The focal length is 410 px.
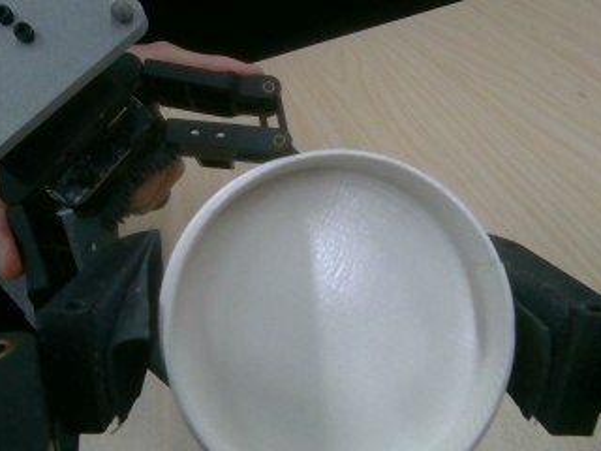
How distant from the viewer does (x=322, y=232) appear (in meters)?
0.073

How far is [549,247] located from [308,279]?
22.9 cm

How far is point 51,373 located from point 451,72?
0.384 metres

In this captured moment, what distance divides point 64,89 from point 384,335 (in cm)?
9.1

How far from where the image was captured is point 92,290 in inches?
2.66

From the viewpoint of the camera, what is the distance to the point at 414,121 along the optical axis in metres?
0.335

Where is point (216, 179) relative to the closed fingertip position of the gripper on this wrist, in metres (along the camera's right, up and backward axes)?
(-0.067, 0.043, -0.209)

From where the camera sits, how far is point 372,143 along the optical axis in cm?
32.5

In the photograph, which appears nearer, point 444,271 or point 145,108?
point 444,271

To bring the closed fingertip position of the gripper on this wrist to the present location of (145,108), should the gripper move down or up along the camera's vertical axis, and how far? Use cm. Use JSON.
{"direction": "up", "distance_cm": 5.0}

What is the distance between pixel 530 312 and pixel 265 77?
0.125m

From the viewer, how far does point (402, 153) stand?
1.029 ft

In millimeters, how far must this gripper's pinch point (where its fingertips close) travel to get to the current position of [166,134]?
77

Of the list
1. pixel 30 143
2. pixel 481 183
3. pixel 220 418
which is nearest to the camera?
pixel 220 418

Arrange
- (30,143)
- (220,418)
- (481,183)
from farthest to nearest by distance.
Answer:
(481,183) → (30,143) → (220,418)

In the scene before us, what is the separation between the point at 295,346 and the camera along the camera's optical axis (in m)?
0.071

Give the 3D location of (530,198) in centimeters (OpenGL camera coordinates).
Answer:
(14.8, 1.8, -27.4)

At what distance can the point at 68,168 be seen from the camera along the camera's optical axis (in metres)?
0.136

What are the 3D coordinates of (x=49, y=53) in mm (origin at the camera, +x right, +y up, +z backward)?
(-60, 41, -93)

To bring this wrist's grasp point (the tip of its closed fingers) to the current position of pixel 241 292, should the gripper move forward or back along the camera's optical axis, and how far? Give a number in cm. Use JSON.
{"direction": "back", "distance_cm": 4.3}

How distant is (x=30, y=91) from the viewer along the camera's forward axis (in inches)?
3.61

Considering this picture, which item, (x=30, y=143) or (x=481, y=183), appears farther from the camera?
(x=481, y=183)

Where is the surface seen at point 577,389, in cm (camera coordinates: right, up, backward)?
(4.6, -2.7, -7.1)

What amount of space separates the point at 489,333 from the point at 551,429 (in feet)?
0.064

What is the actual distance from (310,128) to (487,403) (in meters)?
0.298

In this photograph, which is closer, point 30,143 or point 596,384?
point 596,384

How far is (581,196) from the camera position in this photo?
27.0 centimetres
